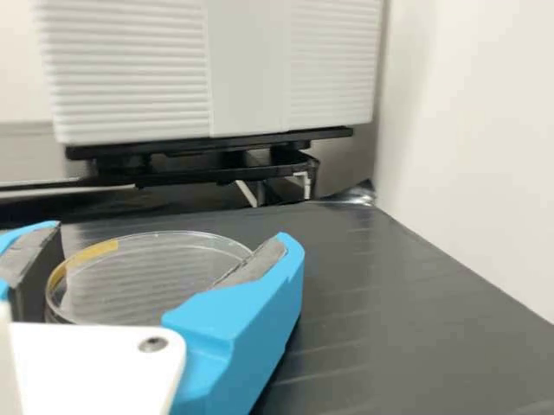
depth at the point at [505, 28] = 302 mm
the point at [376, 54] distance from viewpoint = 406 mm
the point at [407, 86] depth (from camera) = 404 mm
depth separation the point at [166, 84] to the point at [177, 177] = 79 mm
sensor-to-point at [539, 180] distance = 295 mm
camera-to-point at [385, 25] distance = 412 mm
distance from the point at [407, 86] to the point at [505, 28] = 112 mm
